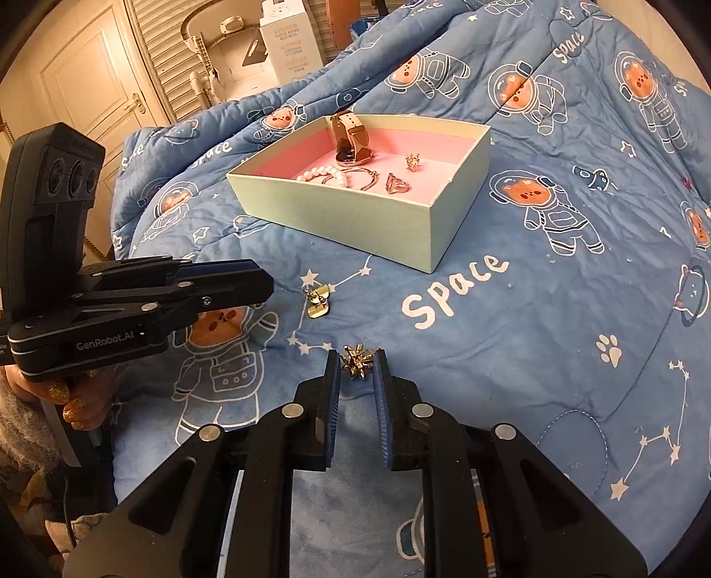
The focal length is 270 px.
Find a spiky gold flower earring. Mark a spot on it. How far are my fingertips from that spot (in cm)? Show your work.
Where the fingertips would meet: pixel (357, 362), depth ~ 12.9 cm
Spiky gold flower earring: pixel (357, 363), depth ~ 12.8 cm
Ahead = object depth - fingertip depth = 12.8 - 12.9 = -0.1 cm
Right of the fingertips ~ 0.0 cm
Down from the fingertips ~ 0.0 cm
Distance = sqrt(ahead**2 + right**2 + down**2) = sqrt((-0.1)**2 + 0.0**2 + 0.0**2) = 0.1 cm
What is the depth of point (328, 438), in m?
0.072
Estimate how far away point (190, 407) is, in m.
0.127
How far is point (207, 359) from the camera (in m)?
0.149
